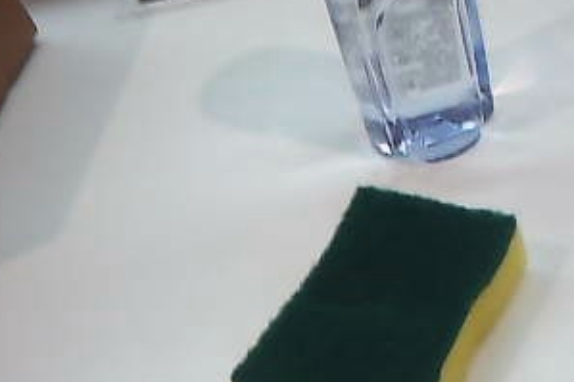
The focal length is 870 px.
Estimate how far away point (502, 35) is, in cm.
45.3
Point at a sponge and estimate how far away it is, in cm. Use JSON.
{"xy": [350, 379], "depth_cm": 29.3}
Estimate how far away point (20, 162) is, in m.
0.485
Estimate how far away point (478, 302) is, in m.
0.307
